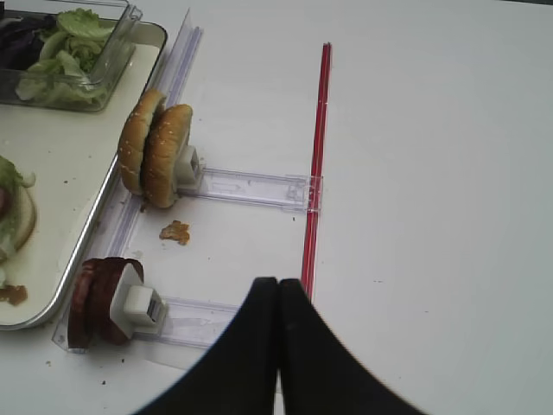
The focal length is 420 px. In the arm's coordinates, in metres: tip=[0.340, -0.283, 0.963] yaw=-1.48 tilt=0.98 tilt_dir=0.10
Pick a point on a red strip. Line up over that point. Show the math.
Red strip: at (315, 164)
Going straight down, the gripper lands at: (275, 383)
Offset right in the picture ≈ 0.031 m
Offset up in the picture ≈ 0.163 m
Picture right, in the arm's axes = (cos(yaw), sin(yaw)) = (cos(-1.48), sin(-1.48)) = (0.091, -0.996)
Picture up, in the arm's axes = (-sin(yaw), cos(yaw)) = (0.996, 0.091)
Move = offset right × picture right + offset up × picture up = 0.031 × (0.091, -0.996) + 0.163 × (0.996, 0.091) = (0.165, -0.016) m
New position = tip + move = (0.340, -0.283) + (0.165, -0.016) = (0.505, -0.299) m
Distance to move = √(0.165² + (-0.016)²) = 0.166 m
Lined up to begin with (within 0.02 m)? 0.166 ≥ 0.02, so no
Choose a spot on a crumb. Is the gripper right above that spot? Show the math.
Crumb: at (174, 232)
Going straight down, the gripper lands at: (275, 383)
Offset right in the picture ≈ -0.073 m
Offset up in the picture ≈ 0.099 m
Picture right, in the arm's axes = (cos(yaw), sin(yaw)) = (cos(-1.48), sin(-1.48)) = (0.091, -0.996)
Picture up, in the arm's axes = (-sin(yaw), cos(yaw)) = (0.996, 0.091)
Move = offset right × picture right + offset up × picture up = -0.073 × (0.091, -0.996) + 0.099 × (0.996, 0.091) = (0.092, 0.082) m
New position = tip + move = (0.340, -0.283) + (0.092, 0.082) = (0.432, -0.201) m
Distance to move = √(0.092² + 0.082²) = 0.123 m
Lined up (within 0.02 m)? 0.123 ≥ 0.02, so no
